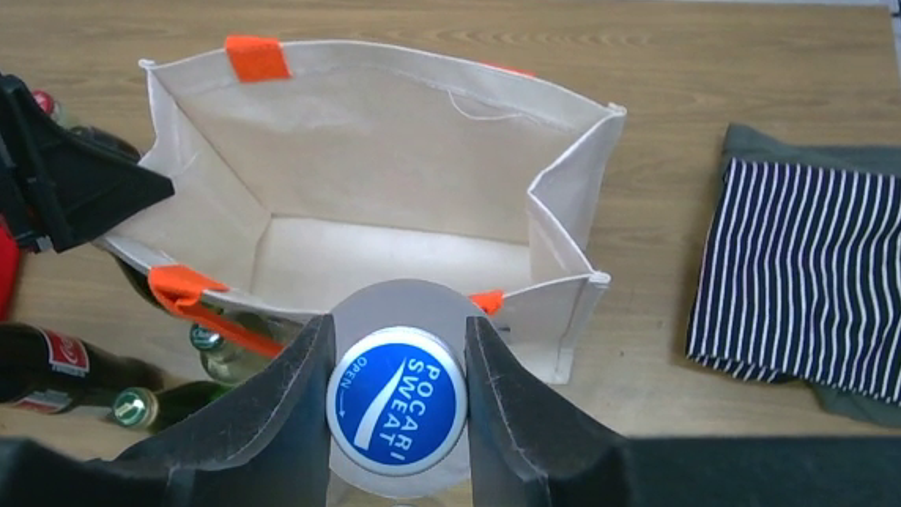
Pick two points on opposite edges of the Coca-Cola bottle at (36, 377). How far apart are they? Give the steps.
True size ≈ 5.9 cm
Opposite edges: (30, 408), (47, 329)
Apparent size = sqrt((47 - 30)^2 + (408 - 329)^2) = 81 px
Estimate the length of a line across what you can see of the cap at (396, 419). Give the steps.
True size ≈ 2.9 cm
Opposite edges: (396, 328), (396, 474)
Apparent size = 474 - 328 = 146 px
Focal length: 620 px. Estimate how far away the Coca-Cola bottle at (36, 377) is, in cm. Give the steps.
Distance from the camera = focal length * true size / apparent size = 620 * 5.9 / 81 = 45.2 cm
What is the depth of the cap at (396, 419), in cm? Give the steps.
Distance from the camera = focal length * true size / apparent size = 620 * 2.9 / 146 = 12.3 cm
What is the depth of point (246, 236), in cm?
57.1
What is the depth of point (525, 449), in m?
0.072
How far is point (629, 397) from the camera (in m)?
0.562
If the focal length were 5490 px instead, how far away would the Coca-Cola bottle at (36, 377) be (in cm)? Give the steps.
Distance from the camera = focal length * true size / apparent size = 5490 * 5.9 / 81 = 399.9 cm
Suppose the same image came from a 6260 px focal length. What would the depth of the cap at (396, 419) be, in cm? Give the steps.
Distance from the camera = focal length * true size / apparent size = 6260 * 2.9 / 146 = 124.3 cm
